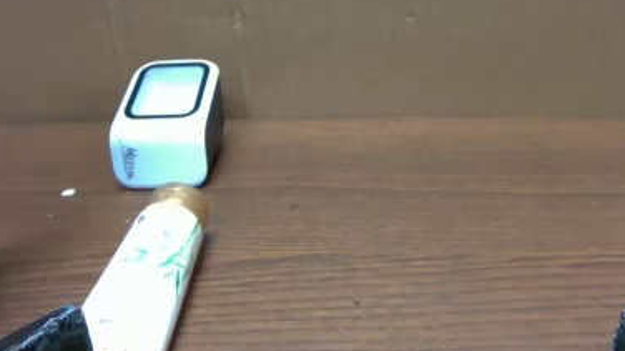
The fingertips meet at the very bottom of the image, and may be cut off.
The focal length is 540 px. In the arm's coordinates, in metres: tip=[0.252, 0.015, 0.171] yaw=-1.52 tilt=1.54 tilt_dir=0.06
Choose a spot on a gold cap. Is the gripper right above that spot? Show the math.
Gold cap: pixel (180, 193)
Going straight down, the gripper lands: below the picture
Error right in the picture ≈ -0.141 m
Error up in the picture ≈ 0.289 m
Picture right, in the arm's axes = (cos(yaw), sin(yaw)) = (cos(-1.52), sin(-1.52)) = (0.051, -0.999)
Picture up, in the arm's axes = (-sin(yaw), cos(yaw)) = (0.999, 0.051)
Move = error right × picture right + error up × picture up = -0.141 × (0.051, -0.999) + 0.289 × (0.999, 0.051) = (0.282, 0.156) m
Goal = tip + move = (0.252, 0.015) + (0.282, 0.156) = (0.534, 0.171) m
Distance to move = √(0.282² + 0.156²) = 0.322 m
Lined up (within 0.02 m)? 0.322 ≥ 0.02, so no
